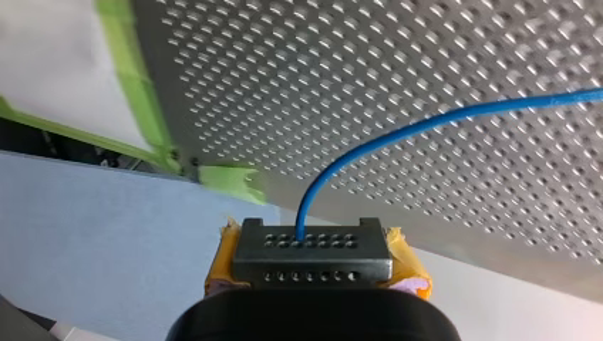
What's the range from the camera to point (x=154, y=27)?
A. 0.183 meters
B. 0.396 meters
B.
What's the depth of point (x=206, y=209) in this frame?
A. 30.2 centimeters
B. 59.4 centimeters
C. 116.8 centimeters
B.
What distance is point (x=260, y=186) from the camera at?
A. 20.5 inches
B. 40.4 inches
A.
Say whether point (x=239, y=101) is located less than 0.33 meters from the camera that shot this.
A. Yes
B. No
B.
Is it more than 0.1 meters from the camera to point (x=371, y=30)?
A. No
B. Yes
B.
